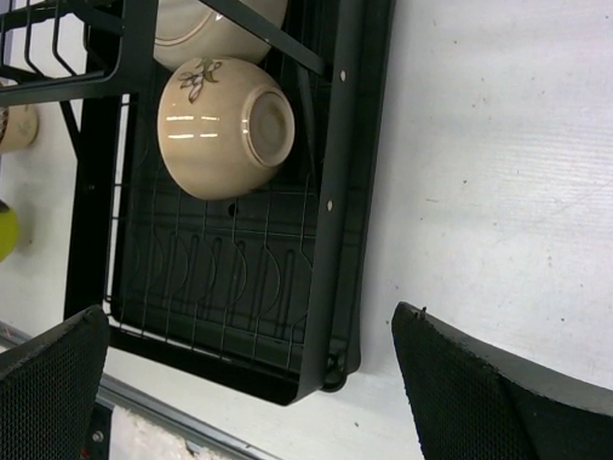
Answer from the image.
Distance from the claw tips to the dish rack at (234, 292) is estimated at 33.0 cm.
